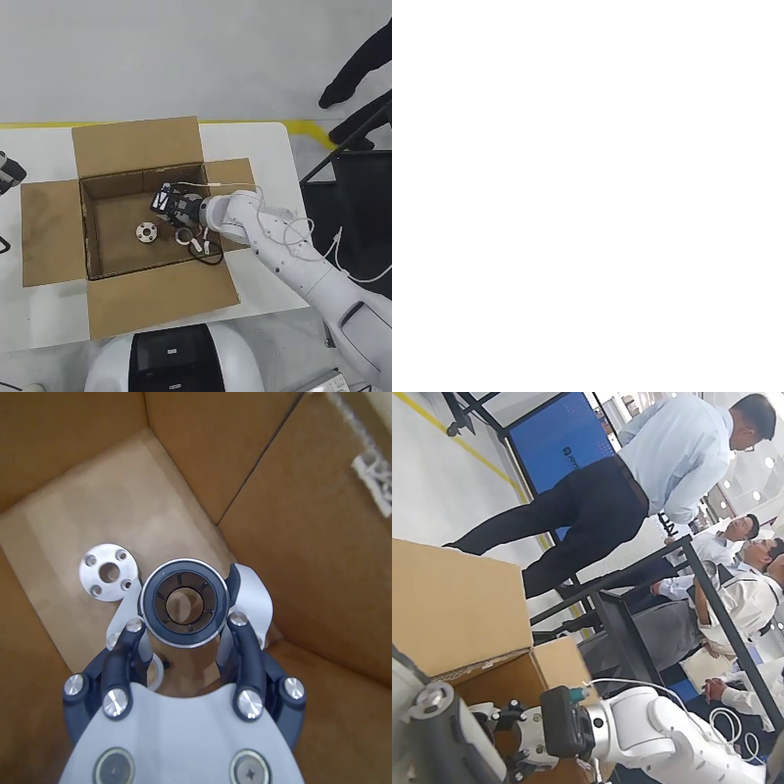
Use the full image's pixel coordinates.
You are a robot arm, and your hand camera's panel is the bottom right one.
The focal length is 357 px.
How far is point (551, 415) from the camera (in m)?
3.501
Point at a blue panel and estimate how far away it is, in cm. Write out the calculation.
Location: (559, 451)
Opposite edges: (520, 461), (598, 418)
Size in the image = sqrt((598 - 520)^2 + (461 - 418)^2) = 89 px
True size ≈ 87.9 cm
Depth = focal length * true size / size in the image = 357 * 87.9 / 89 = 352.6 cm
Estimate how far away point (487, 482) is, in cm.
274.1
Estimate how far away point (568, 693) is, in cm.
37.6
